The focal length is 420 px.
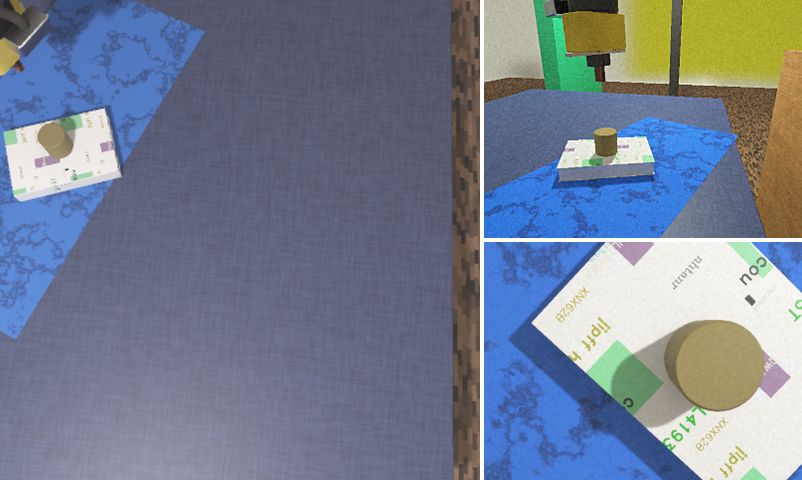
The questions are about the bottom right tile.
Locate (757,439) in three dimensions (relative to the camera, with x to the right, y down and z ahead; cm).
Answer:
(7.3, 5.0, 26.9)

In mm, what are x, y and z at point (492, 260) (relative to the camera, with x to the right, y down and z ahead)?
(-100, -66, 278)

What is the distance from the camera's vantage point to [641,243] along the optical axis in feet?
0.831

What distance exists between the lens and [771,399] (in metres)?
0.267

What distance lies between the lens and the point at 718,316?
260 millimetres

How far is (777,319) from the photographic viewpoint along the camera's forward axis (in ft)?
0.860

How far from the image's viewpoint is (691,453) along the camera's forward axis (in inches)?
10.53

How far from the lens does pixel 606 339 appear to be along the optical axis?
10.15 inches

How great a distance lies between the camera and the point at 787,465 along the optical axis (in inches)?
10.70

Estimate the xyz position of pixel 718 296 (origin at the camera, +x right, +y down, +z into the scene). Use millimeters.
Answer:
(46, -39, 259)

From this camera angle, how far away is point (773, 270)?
25.9cm

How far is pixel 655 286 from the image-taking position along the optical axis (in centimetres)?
25.6
